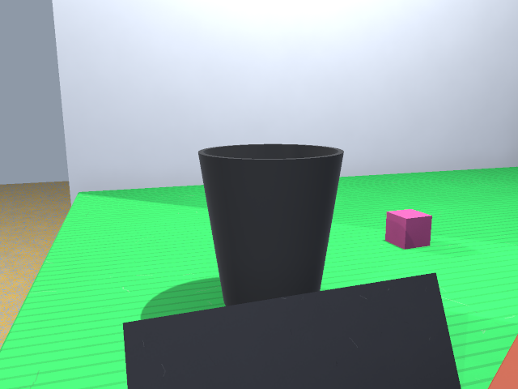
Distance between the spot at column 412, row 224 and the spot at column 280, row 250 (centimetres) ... 17.8
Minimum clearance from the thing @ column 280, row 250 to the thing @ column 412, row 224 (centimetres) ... 11.4
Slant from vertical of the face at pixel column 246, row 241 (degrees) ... 8
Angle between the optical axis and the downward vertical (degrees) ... 78
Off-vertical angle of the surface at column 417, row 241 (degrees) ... 0
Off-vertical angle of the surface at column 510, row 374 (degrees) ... 90
